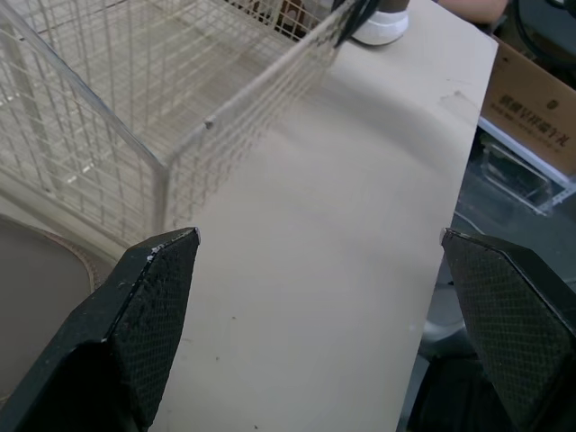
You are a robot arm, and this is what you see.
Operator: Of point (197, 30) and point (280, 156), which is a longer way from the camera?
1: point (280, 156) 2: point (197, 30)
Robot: 2
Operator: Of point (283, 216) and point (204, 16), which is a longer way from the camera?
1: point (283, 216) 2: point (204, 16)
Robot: 2
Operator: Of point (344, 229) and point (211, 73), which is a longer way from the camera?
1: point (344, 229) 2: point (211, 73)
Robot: 2
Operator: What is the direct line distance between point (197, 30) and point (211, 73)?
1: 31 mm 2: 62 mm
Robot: 2
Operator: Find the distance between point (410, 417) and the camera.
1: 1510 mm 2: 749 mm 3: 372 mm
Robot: 3
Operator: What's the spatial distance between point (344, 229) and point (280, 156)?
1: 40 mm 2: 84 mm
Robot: 2
